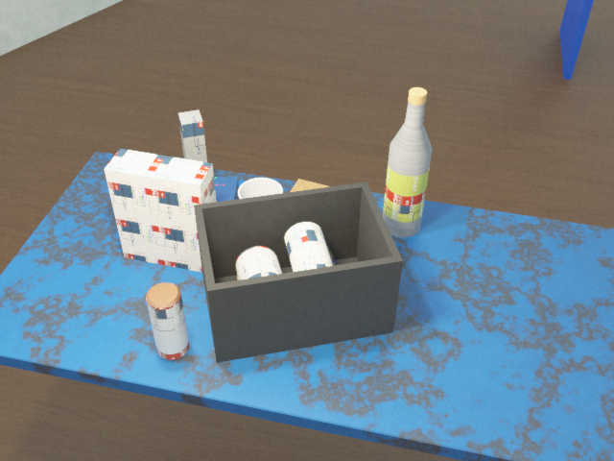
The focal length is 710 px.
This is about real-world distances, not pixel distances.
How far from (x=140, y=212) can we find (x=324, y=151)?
166.1 cm

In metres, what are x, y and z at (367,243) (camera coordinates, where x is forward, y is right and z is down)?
(1.238, 0.106, 0.023)

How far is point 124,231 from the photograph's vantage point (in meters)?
1.286

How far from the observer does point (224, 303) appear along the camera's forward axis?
3.499 feet

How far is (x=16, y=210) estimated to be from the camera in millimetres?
2554

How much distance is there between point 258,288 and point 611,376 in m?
0.585

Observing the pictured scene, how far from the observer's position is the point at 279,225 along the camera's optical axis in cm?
124.1

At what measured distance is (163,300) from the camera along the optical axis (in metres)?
1.075

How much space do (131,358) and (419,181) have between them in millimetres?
589

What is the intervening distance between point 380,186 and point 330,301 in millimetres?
1599

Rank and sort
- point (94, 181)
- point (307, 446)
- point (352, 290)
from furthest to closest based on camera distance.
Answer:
point (307, 446), point (94, 181), point (352, 290)

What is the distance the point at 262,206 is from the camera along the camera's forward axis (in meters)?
1.204

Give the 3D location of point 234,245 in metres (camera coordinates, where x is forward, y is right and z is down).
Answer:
(1.249, -0.127, 0.026)

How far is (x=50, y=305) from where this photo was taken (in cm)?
124.3

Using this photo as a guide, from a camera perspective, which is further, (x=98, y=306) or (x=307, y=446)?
(x=307, y=446)

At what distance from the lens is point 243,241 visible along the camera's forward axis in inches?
49.10

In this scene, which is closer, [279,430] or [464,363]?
[464,363]
